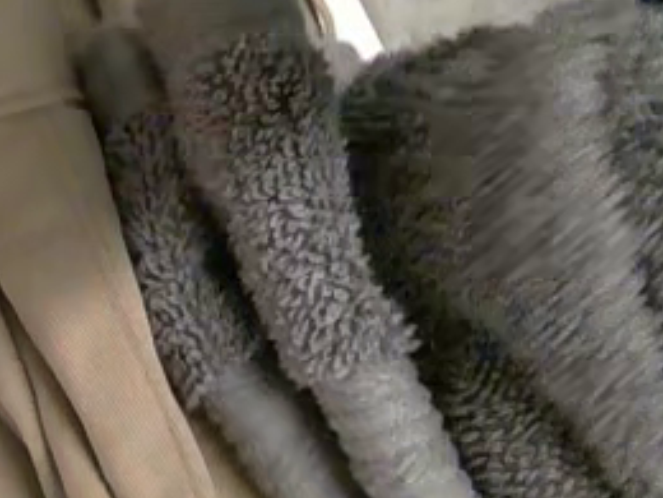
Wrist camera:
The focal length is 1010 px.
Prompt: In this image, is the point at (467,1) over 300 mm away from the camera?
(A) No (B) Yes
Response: (B)

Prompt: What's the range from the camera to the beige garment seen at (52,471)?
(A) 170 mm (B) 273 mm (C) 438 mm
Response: (A)

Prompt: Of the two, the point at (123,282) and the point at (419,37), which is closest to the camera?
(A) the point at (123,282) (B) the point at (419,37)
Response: (A)

